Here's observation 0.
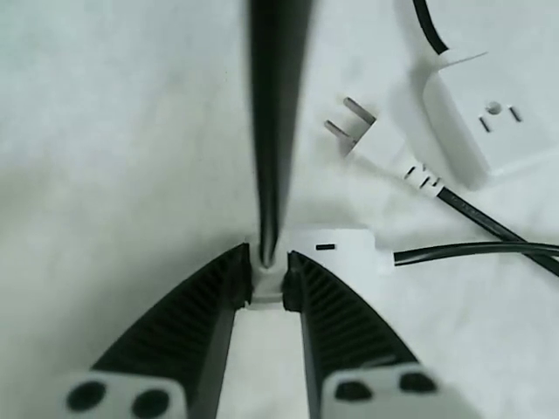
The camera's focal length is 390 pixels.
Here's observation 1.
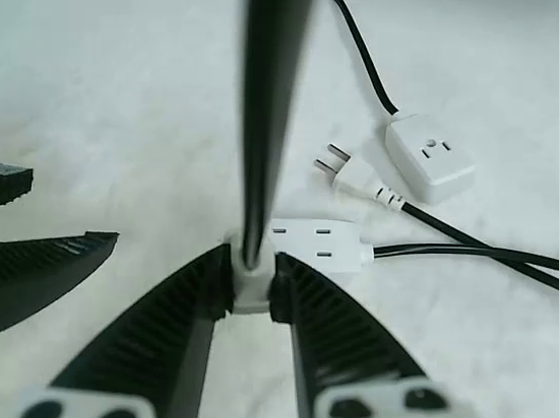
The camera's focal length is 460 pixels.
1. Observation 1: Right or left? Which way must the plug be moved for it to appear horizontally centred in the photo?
Left
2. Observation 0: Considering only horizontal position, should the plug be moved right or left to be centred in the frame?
Left
